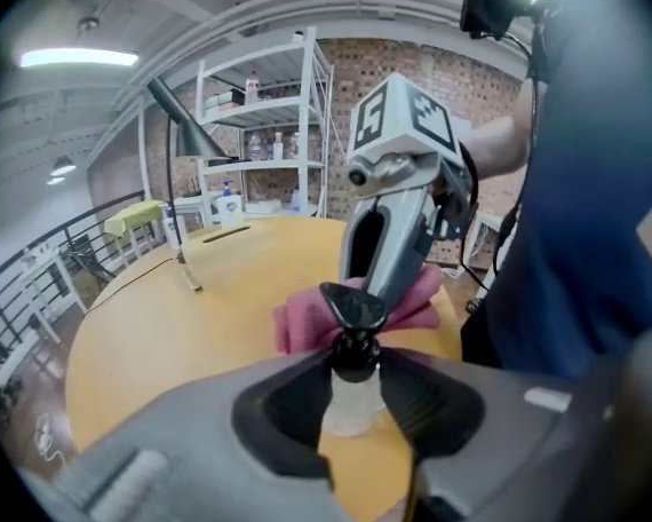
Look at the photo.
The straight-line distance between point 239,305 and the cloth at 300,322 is 26.9 centimetres.
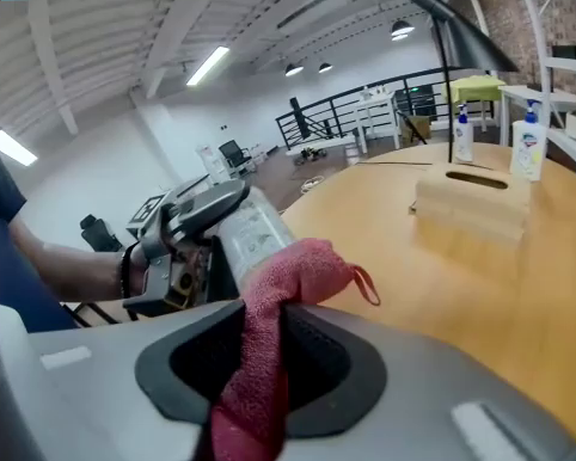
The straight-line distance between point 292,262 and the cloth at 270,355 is 5.6 centimetres.
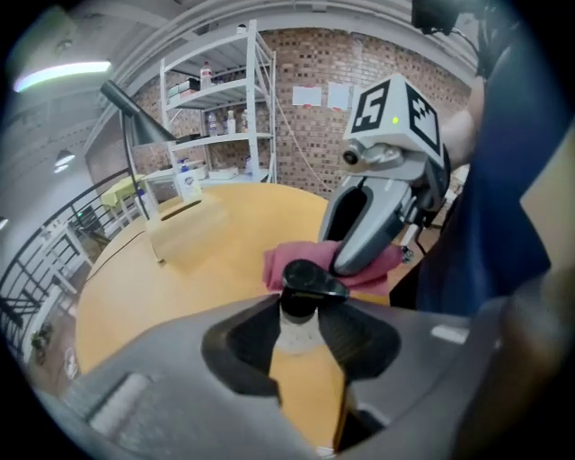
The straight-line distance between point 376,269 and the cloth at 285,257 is 9.1 centimetres.
